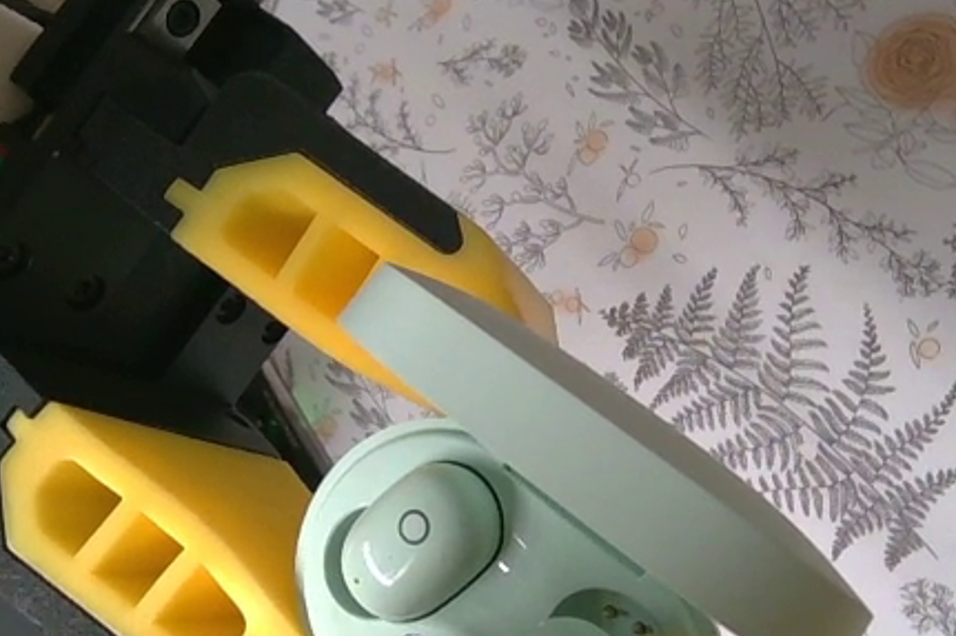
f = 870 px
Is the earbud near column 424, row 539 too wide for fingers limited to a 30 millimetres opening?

no

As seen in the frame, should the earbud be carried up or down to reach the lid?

up

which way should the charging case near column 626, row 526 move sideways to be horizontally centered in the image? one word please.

left

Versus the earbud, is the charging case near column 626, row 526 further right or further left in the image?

right

